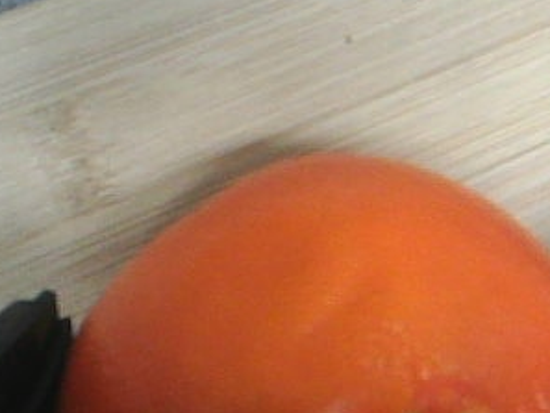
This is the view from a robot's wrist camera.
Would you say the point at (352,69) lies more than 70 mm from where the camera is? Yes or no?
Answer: yes
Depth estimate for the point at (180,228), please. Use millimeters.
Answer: 109 mm
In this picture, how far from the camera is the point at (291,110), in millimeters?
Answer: 150 mm
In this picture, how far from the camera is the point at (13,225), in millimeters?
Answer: 145 mm
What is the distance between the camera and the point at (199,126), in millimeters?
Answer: 149 mm
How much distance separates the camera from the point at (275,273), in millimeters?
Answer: 94 mm
